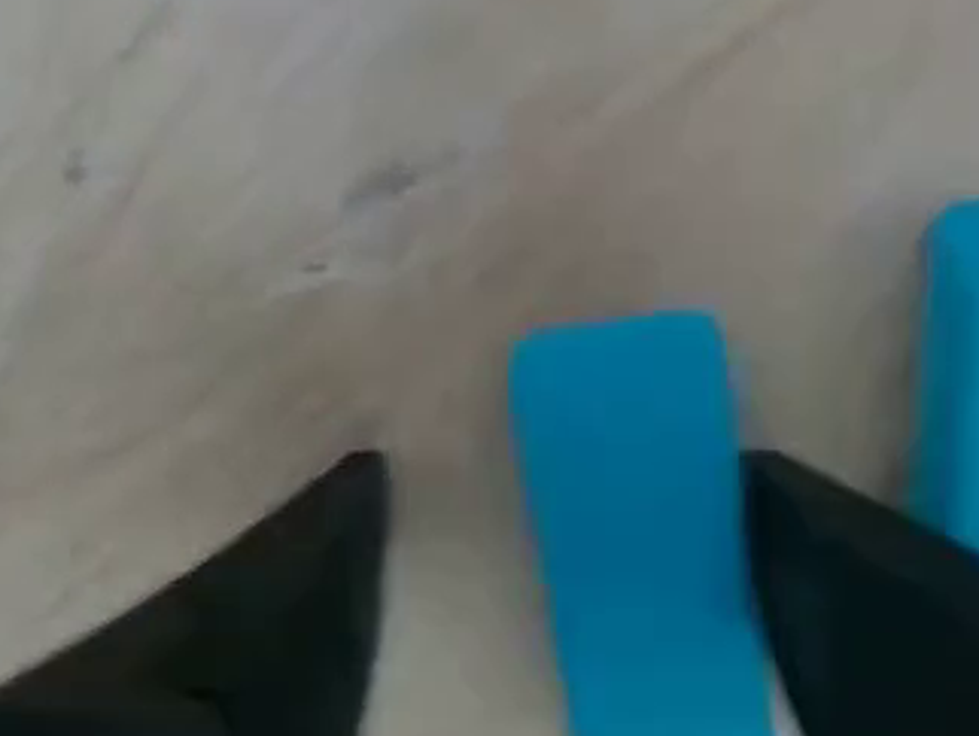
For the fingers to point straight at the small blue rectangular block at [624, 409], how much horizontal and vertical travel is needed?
0.2 inches to the right, then 0.7 inches up

